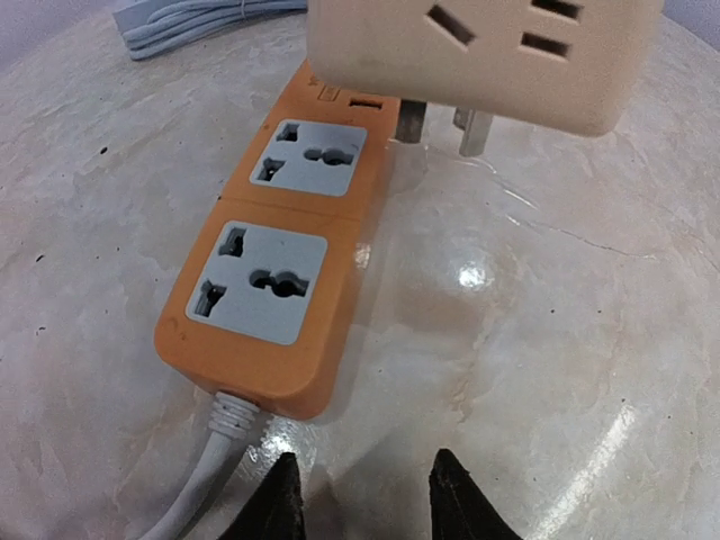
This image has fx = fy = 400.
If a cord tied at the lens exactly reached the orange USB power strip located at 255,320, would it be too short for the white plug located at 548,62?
no
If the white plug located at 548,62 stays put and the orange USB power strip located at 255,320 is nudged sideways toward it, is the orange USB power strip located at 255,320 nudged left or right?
right
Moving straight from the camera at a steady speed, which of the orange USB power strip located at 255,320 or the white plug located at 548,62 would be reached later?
the orange USB power strip
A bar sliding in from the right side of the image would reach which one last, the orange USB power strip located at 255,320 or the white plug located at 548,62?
the orange USB power strip
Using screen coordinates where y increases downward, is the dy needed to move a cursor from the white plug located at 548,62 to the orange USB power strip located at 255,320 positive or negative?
positive
